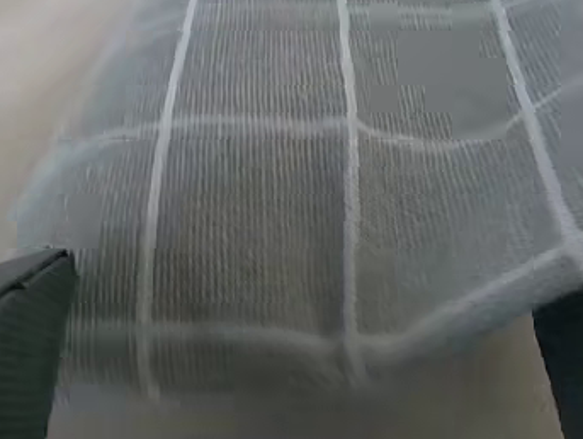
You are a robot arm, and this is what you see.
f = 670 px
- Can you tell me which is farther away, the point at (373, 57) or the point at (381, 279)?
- The point at (373, 57).
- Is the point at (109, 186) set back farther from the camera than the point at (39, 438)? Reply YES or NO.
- YES.
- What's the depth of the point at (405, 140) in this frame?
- 0.114 m.
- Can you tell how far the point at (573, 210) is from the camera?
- 0.089 m.
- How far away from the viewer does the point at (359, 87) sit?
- 0.125 m.
